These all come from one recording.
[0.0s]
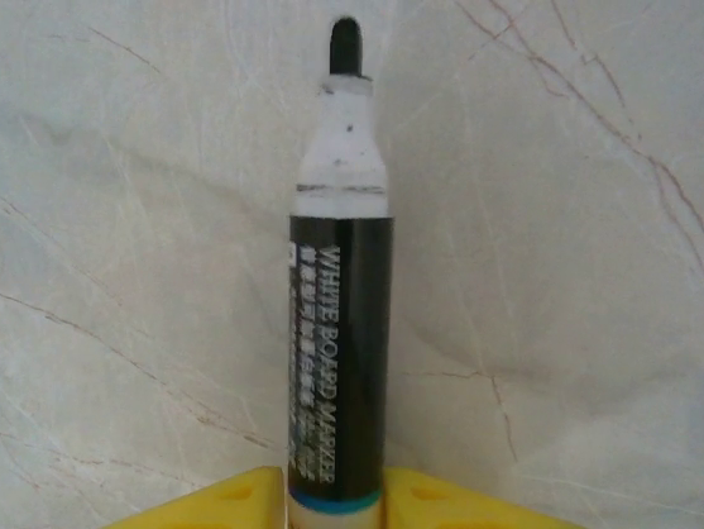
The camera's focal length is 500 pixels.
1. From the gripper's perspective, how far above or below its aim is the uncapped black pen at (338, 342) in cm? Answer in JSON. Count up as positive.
{"up_cm": 3.7}
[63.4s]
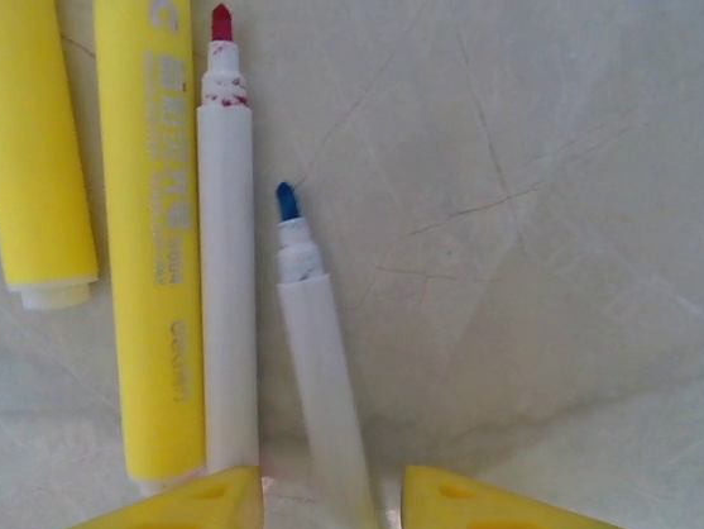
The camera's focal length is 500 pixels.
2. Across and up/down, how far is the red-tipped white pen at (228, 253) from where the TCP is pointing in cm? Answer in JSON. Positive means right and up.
{"right_cm": -1.8, "up_cm": 4.3}
